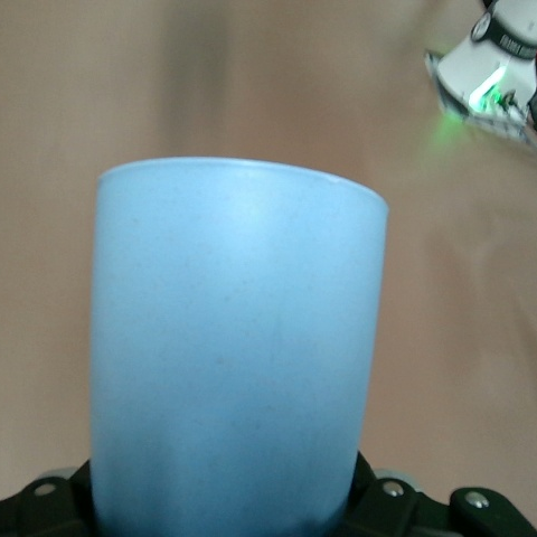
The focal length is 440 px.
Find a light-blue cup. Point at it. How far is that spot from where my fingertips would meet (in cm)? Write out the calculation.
Where the fingertips would meet: pixel (234, 437), depth ≈ 16.4 cm
Light-blue cup: pixel (239, 267), depth ≈ 8.5 cm
Forward = object depth − fingertip depth = 8.5 − 16.4 = -7.9 cm
Right of the fingertips ≈ 0.6 cm
Down from the fingertips ≈ -6.3 cm
Total distance = √(forward² + right² + down²) = √((-7.9)² + 0.6² + (-6.3)²) = 10.1 cm
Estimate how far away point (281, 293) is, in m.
0.087
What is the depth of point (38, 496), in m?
0.107
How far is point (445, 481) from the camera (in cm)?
46.7
